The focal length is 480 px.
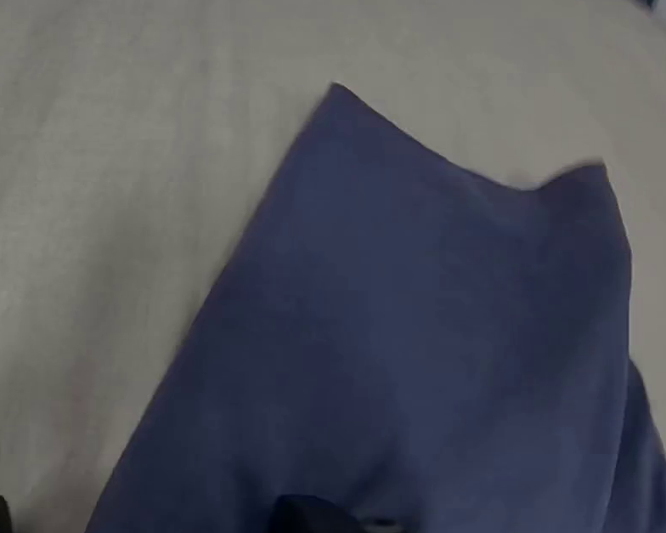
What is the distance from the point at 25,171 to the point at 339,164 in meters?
0.104

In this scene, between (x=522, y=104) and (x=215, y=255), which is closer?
(x=215, y=255)

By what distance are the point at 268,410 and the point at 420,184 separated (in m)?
0.103

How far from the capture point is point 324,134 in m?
0.171

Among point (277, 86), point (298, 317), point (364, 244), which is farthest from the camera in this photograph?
point (277, 86)

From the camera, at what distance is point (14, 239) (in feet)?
0.372

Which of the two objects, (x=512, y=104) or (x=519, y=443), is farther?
(x=512, y=104)

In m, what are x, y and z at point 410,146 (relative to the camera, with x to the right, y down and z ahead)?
(0.032, -0.045, 0.185)

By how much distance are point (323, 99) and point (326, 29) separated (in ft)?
0.208

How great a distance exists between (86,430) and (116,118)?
0.346ft

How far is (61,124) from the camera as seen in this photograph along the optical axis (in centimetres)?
13.9

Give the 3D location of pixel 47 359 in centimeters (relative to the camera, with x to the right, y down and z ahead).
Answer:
(-6.9, 2.3, 10.2)

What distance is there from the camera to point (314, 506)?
0.107 metres

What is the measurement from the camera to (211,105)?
165 millimetres

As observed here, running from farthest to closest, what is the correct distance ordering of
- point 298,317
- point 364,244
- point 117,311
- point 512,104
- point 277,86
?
point 512,104 → point 277,86 → point 364,244 → point 298,317 → point 117,311

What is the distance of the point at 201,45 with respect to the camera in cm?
18.4

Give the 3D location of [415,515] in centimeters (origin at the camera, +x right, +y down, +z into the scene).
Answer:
(2.8, 6.8, 12.7)

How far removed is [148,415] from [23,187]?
8.0cm

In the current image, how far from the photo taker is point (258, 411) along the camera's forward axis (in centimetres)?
12.1

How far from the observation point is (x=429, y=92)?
0.719ft

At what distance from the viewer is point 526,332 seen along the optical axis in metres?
0.168

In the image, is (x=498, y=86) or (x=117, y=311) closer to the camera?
(x=117, y=311)

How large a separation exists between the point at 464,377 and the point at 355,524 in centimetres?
6.7
